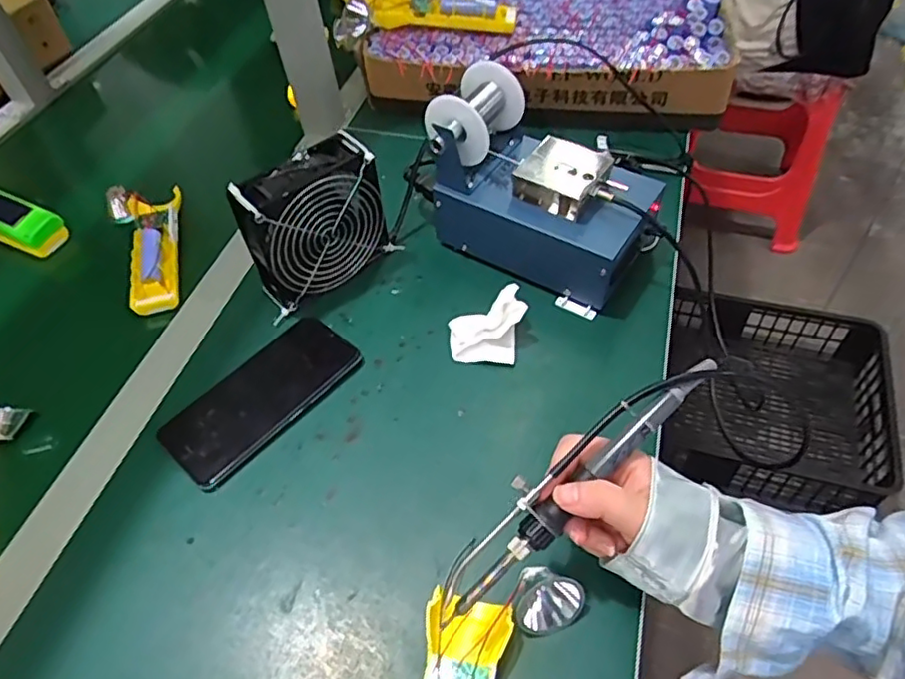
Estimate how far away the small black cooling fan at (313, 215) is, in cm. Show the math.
Edge pixels: (244, 242), (378, 177)
Physical size parallel to the image plane ≈ 13.2 cm
Size in pixels = sqrt((378 - 244)^2 + (242 - 177)^2) = 149 px
Focal length ≈ 620 px
Distance from the camera = focal length * physical size / size in pixels = 620 * 13.2 / 149 = 54.9 cm
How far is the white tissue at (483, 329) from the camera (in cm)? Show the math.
Edge pixels: (510, 283), (510, 366)
Physical size parallel to the image plane ≈ 7.0 cm
Size in pixels = 366 - 283 = 83 px
Distance from the camera = focal length * physical size / size in pixels = 620 * 7.0 / 83 = 52.3 cm
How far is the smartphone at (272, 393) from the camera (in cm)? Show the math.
Edge pixels: (179, 466), (335, 332)
Physical size parallel to the image plane ≈ 16.8 cm
Size in pixels = sqrt((335 - 179)^2 + (466 - 332)^2) = 206 px
Distance from the camera = focal length * physical size / size in pixels = 620 * 16.8 / 206 = 50.6 cm
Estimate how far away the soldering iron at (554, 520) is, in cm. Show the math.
Edge pixels: (453, 614), (708, 359)
Physical size parallel to the image plane ≈ 20.6 cm
Size in pixels = sqrt((708 - 453)^2 + (614 - 359)^2) = 361 px
Distance from the camera = focal length * physical size / size in pixels = 620 * 20.6 / 361 = 35.4 cm
